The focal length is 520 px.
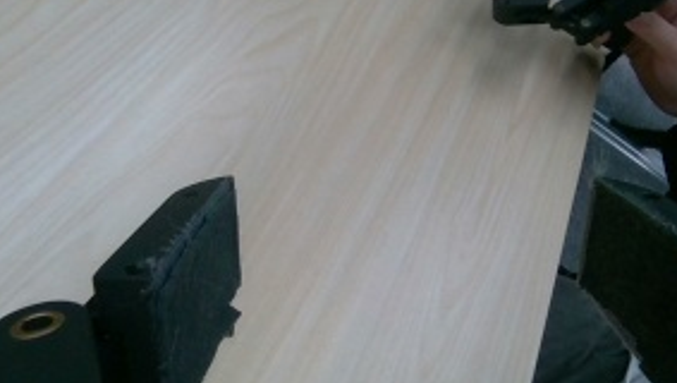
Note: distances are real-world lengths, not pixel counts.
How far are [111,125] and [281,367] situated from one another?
16.0 centimetres

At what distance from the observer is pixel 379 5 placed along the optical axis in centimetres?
40.9

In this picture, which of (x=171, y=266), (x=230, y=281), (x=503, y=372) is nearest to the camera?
(x=171, y=266)

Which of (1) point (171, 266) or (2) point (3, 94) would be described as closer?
(1) point (171, 266)

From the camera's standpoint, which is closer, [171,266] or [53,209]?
[171,266]

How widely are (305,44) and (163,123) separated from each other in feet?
0.388

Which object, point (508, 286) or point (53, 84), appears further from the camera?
point (508, 286)

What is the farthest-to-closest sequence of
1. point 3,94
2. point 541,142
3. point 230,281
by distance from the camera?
point 541,142, point 3,94, point 230,281

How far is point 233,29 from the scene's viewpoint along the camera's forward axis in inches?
13.67

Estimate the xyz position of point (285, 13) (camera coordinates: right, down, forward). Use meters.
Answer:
(-0.037, -0.128, 0.370)

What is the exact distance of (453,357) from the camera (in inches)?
11.93

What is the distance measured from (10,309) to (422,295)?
0.690 ft

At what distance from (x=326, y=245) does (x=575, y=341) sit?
0.260m

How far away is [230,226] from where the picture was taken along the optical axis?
9.5 cm

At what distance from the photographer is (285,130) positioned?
0.327 meters

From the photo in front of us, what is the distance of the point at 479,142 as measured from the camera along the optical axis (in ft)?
1.255

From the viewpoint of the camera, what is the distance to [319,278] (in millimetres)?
294

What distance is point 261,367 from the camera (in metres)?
0.265

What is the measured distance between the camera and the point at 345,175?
1.080ft

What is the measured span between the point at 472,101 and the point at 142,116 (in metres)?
0.240

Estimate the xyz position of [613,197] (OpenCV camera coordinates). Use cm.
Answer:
(4.8, 0.1, 8.8)

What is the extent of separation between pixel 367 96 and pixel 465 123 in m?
0.080

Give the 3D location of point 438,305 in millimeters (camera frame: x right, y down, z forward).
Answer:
(61, 69, 314)
